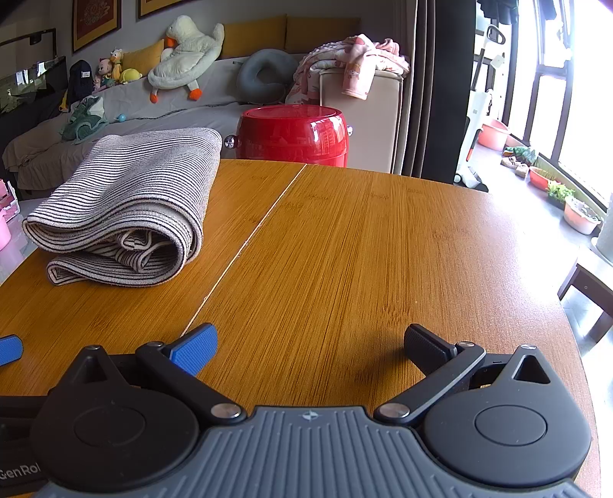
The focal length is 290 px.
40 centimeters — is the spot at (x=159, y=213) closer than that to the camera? Yes.
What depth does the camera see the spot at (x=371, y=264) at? 21.5 centimeters.
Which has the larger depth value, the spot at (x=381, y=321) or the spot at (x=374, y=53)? The spot at (x=374, y=53).
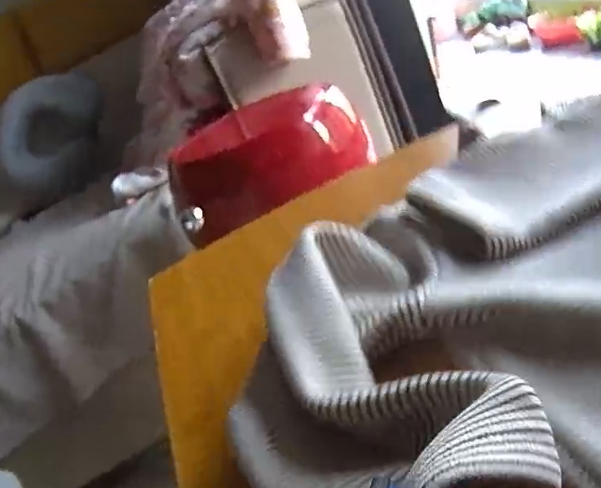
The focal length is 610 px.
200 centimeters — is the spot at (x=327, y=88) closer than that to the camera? Yes.
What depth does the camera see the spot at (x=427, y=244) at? 32.3 centimeters.
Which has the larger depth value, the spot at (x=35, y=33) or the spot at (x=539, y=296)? The spot at (x=35, y=33).
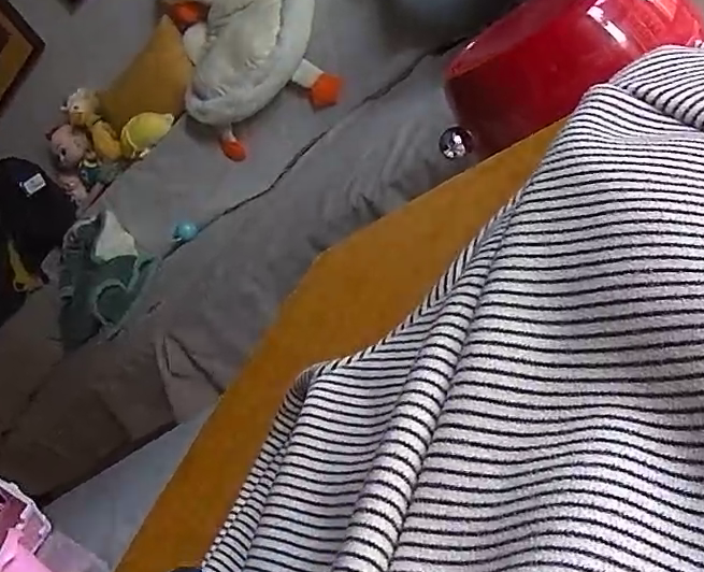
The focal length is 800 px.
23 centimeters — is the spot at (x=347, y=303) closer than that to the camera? No.
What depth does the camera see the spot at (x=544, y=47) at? 66.6 centimeters.
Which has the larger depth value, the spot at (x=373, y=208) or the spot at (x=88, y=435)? The spot at (x=88, y=435).
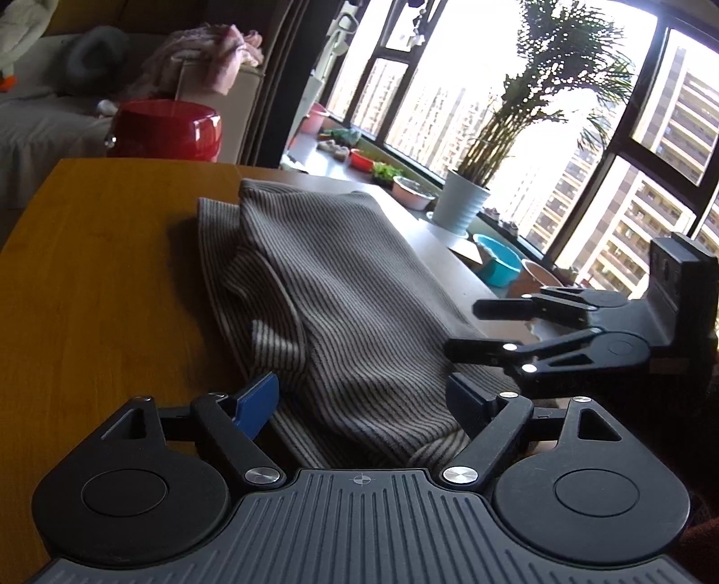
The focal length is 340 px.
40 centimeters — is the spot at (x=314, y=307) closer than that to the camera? Yes.
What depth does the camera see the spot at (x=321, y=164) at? 261.2 centimeters.
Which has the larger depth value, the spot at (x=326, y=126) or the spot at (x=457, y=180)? The spot at (x=326, y=126).
